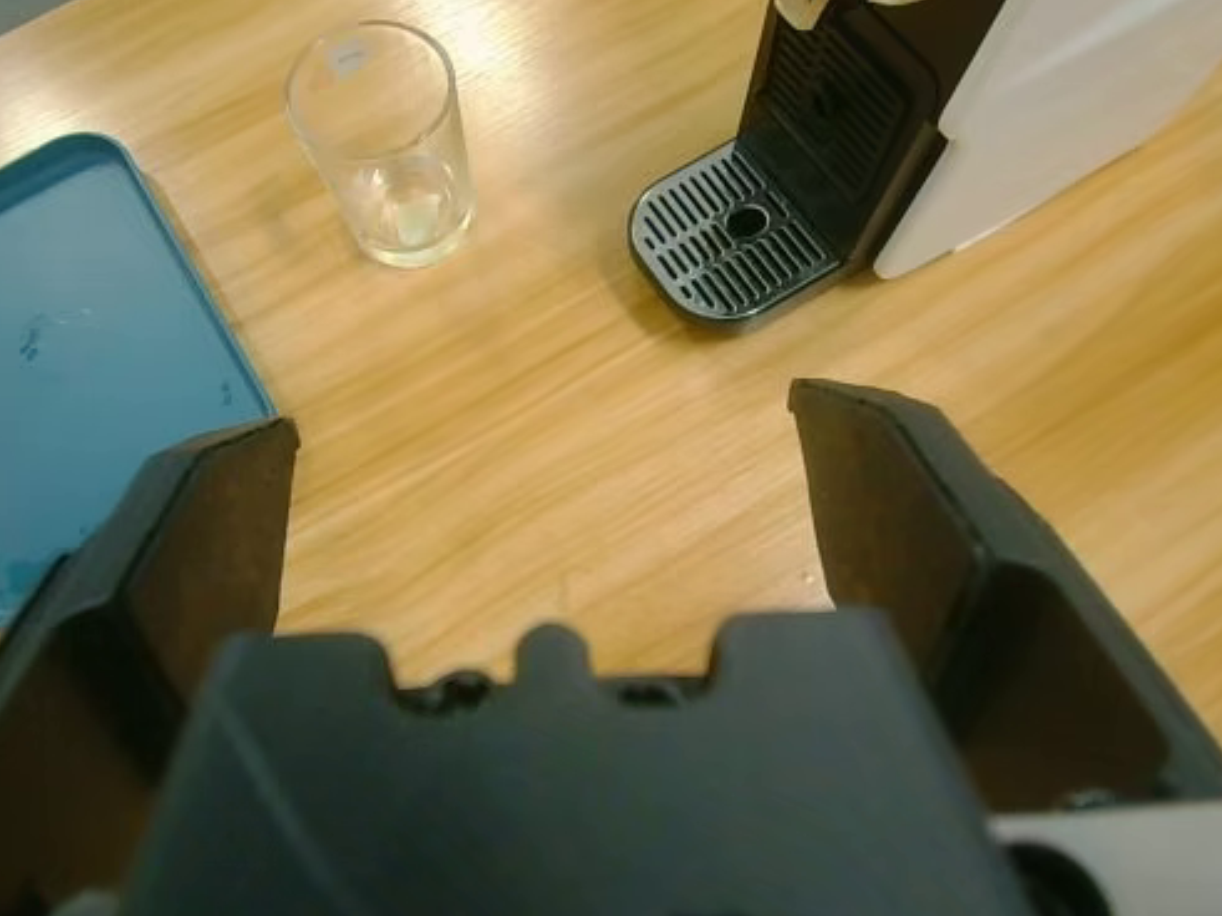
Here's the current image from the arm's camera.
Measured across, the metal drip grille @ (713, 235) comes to 7.9 cm.
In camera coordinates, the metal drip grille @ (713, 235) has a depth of 34.3 cm.
